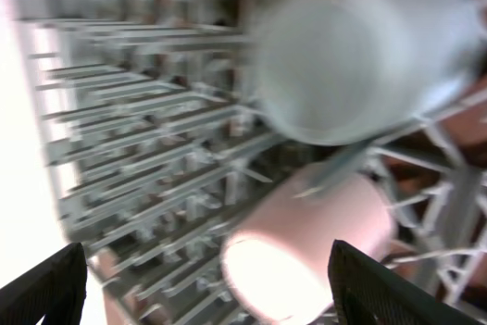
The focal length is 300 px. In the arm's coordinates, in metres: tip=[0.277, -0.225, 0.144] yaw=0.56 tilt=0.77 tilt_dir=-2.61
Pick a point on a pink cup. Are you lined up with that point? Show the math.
Pink cup: pixel (275, 252)
Spot straight below the gripper: (361, 154)
Gap right in the image ≈ -0.005 m
Gap up in the image ≈ -0.029 m
Image right, in the arm's axes = (cos(yaw), sin(yaw)) = (cos(0.56), sin(0.56)) = (0.847, 0.531)
Image up, in the arm's axes = (-sin(yaw), cos(yaw)) = (-0.531, 0.847)
Move = gap right * image right + gap up * image up = -0.005 * (0.847, 0.531) + (-0.029) * (-0.531, 0.847) = (0.011, -0.027) m
Goal = tip + move = (0.277, -0.225) + (0.011, -0.027) = (0.288, -0.252) m
Length of the move = sqrt(0.011^2 + (-0.027)^2) = 0.029 m
Lined up (within 0.02 m)? 0.029 >= 0.02, so no
